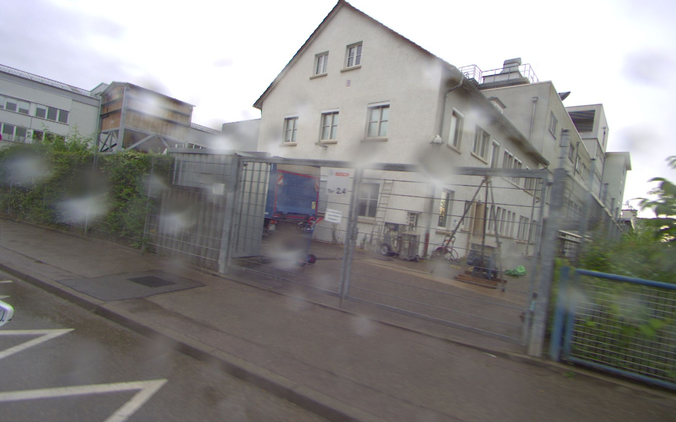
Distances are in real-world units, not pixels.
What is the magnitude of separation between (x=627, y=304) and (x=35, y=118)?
57723mm

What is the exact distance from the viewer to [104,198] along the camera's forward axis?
8.76 metres

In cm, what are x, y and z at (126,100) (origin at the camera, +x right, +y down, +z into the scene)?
(-743, -406, 1215)

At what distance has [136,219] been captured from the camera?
7.91 meters

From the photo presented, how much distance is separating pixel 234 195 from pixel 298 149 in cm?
1158

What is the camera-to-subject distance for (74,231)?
371 inches

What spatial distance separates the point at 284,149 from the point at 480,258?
463 inches

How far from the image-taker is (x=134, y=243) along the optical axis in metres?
8.00

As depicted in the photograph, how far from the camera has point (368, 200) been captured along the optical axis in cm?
1475

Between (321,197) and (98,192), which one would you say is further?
(321,197)

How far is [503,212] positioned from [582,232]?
15.8m

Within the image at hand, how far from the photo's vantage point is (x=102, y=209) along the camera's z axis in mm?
8552

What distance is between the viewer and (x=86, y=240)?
29.0 ft

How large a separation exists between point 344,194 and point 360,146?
32.9 ft

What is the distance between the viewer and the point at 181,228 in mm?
7354

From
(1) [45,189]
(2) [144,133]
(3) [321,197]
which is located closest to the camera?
(1) [45,189]

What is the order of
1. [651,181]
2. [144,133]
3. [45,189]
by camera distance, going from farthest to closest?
[144,133] > [45,189] > [651,181]

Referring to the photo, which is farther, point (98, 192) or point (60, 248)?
point (98, 192)

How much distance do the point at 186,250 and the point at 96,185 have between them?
13.0 feet

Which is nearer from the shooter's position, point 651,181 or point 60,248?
point 651,181

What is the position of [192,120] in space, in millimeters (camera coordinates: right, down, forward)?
(-5845, -3814, 13778)

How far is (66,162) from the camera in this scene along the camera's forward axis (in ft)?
31.7

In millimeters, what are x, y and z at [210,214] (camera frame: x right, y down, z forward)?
(-2591, -113, 6966)
